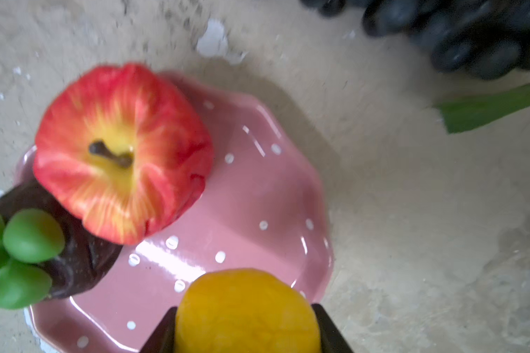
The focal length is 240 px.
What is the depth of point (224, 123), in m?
0.144
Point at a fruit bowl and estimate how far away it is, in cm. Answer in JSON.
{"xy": [256, 222], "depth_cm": 15.5}
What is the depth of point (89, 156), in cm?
8.3
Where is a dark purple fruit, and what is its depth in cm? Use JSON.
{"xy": [491, 63], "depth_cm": 11.9}
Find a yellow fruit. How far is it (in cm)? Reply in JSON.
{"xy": [246, 343], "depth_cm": 6.8}
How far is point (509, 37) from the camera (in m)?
0.114
